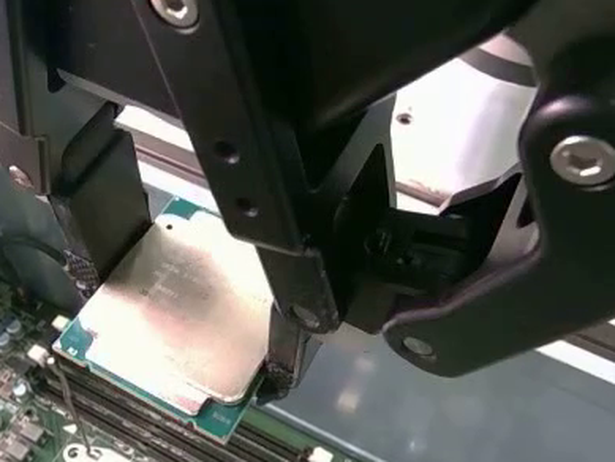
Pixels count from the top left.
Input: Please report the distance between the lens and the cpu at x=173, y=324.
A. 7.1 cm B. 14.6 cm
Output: B
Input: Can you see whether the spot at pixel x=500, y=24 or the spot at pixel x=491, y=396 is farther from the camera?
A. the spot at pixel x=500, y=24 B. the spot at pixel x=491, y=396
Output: B
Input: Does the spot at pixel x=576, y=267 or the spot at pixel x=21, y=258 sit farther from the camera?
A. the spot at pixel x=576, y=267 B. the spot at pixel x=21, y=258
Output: B
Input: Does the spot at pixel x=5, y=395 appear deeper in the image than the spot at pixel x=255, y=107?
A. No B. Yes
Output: B
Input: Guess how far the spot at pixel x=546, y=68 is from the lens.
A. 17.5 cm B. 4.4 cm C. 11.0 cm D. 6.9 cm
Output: D
